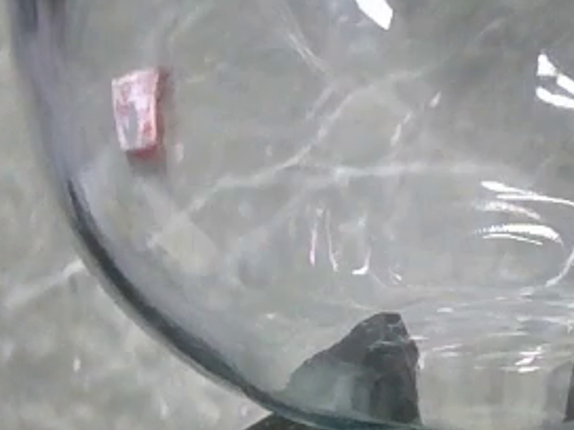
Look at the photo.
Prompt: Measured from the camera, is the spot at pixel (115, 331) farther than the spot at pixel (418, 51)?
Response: yes

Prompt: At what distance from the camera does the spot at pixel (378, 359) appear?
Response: 8.4 cm

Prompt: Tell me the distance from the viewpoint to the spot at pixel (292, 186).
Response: 8.2 cm

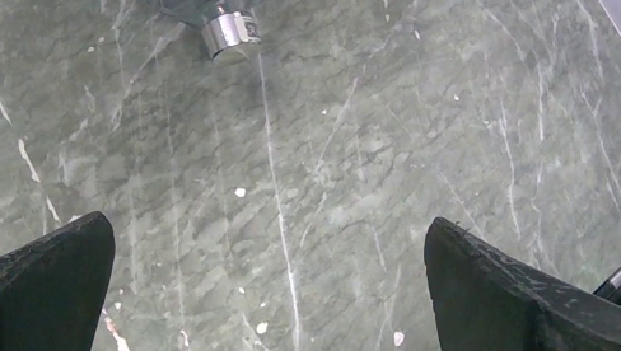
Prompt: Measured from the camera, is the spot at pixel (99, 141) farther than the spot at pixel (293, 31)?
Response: no

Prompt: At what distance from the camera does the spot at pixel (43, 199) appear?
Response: 34.2 cm

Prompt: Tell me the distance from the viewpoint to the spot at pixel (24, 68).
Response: 35.6 cm

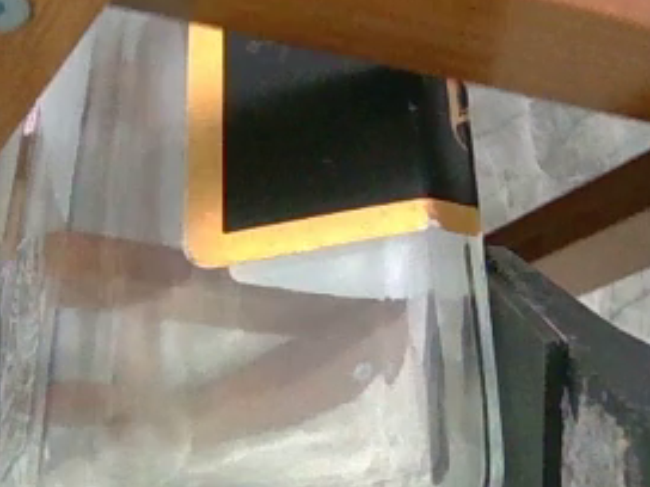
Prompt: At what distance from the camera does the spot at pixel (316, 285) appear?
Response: 11.9 cm

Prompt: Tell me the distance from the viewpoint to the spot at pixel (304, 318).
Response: 11.9 cm

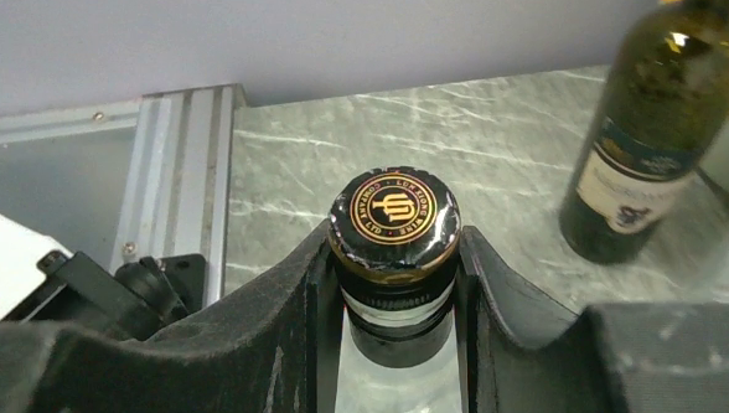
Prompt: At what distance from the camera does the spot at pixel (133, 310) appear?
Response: 28.3 cm

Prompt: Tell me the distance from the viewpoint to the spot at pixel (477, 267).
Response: 10.6 cm

